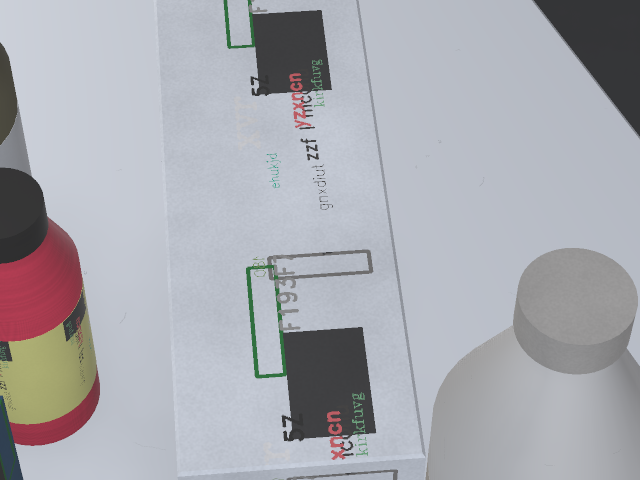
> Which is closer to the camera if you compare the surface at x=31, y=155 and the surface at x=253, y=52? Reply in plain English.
Should be the surface at x=253, y=52.
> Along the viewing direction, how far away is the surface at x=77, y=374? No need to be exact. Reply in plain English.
The camera is 64 cm from the surface at x=77, y=374.
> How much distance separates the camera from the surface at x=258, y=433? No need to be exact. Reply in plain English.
The depth is 43 cm.
